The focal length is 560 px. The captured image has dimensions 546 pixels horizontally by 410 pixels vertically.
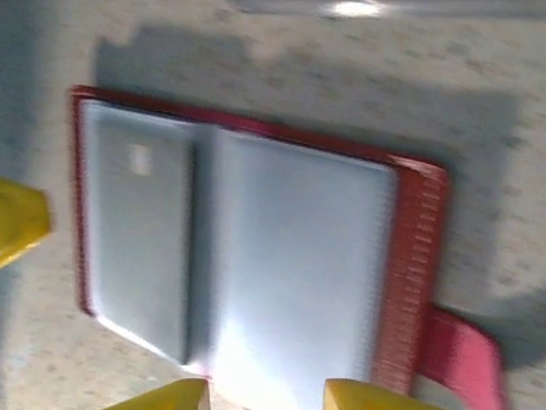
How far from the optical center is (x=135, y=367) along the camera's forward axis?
9.97 inches

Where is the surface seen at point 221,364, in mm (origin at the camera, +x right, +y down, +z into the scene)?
(-18, 57, 203)

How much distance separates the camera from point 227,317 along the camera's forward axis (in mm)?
196

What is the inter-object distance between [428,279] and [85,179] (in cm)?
14.7

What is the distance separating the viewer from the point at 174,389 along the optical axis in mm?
85

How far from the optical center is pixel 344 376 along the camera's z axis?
170 millimetres

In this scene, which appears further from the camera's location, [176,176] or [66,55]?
[66,55]

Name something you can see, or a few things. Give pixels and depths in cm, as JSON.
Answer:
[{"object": "holder", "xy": [256, 272], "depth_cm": 18.2}]

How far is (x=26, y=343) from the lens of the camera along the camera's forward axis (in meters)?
0.316

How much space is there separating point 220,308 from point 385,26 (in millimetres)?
108

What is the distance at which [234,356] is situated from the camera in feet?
0.647

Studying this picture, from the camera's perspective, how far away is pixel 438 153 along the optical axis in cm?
14.6

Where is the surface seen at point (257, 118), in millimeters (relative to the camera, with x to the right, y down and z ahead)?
(-5, -27, 179)

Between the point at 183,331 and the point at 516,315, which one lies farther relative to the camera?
the point at 183,331

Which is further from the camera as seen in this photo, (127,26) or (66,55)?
(66,55)

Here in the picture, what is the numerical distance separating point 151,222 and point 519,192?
125mm

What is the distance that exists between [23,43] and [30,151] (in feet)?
0.165

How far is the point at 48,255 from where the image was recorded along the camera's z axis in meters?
0.279
